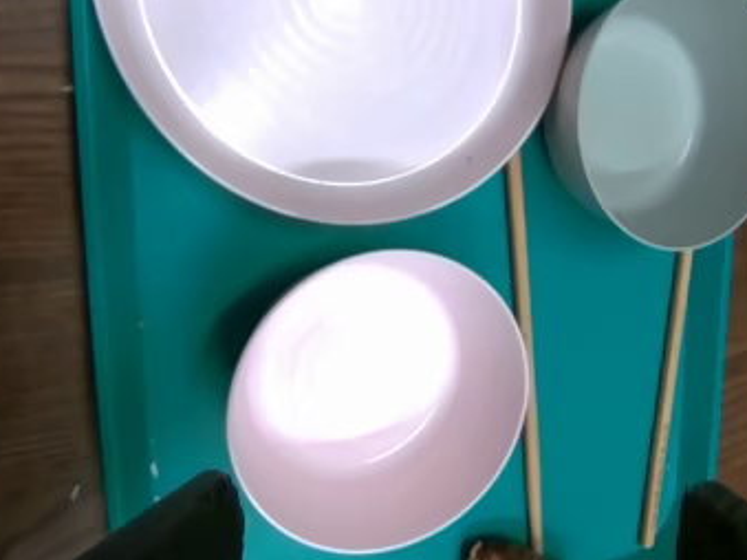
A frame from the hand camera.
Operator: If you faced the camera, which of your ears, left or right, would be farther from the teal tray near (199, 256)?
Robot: Left.
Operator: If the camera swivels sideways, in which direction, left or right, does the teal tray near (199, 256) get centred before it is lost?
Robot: Left.
